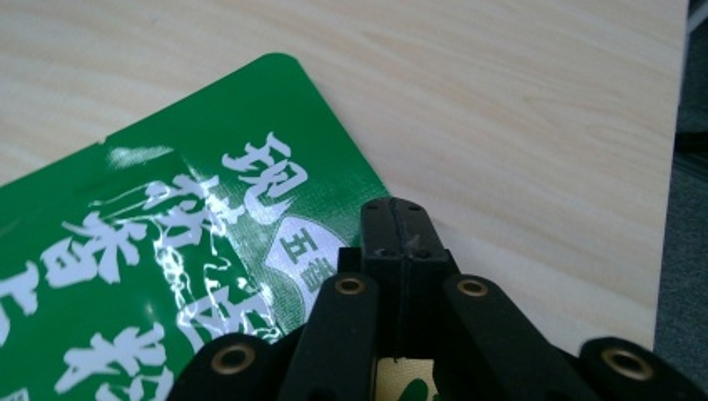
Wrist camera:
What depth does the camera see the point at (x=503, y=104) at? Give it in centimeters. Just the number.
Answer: 15.1
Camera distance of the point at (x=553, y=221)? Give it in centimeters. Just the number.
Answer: 13.1
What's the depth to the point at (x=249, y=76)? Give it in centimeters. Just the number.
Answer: 14.3
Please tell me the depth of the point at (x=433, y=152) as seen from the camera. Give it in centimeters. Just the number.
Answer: 13.7
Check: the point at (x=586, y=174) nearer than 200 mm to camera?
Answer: yep
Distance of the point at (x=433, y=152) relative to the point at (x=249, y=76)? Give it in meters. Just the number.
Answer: 0.078
